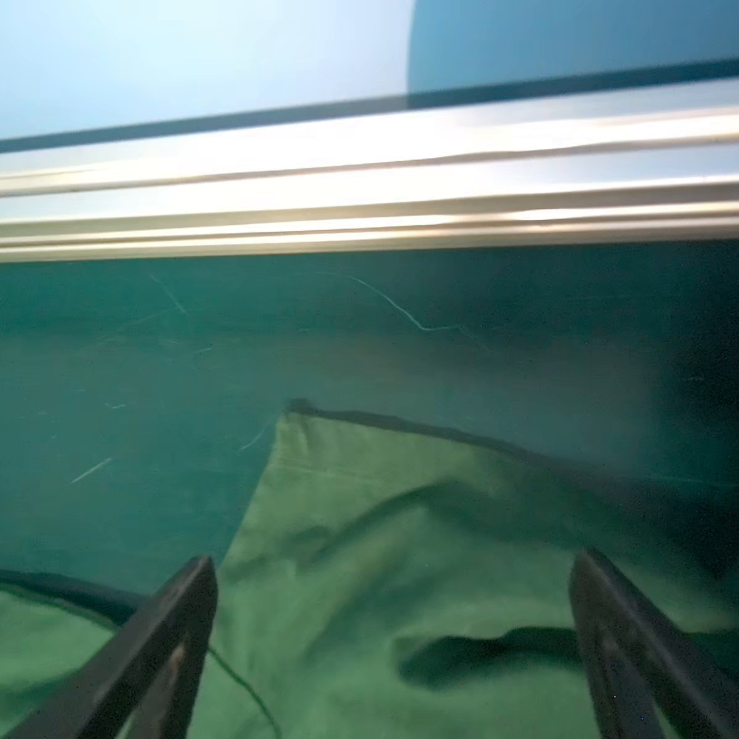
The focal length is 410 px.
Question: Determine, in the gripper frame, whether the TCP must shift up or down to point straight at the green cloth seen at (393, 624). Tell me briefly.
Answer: Move down.

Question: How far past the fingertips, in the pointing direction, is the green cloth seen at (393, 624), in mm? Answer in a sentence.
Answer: In the pointing direction, the distance still to close between the jaws and the green cloth seen at (393, 624) is 43mm.

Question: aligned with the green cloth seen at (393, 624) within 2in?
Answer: no

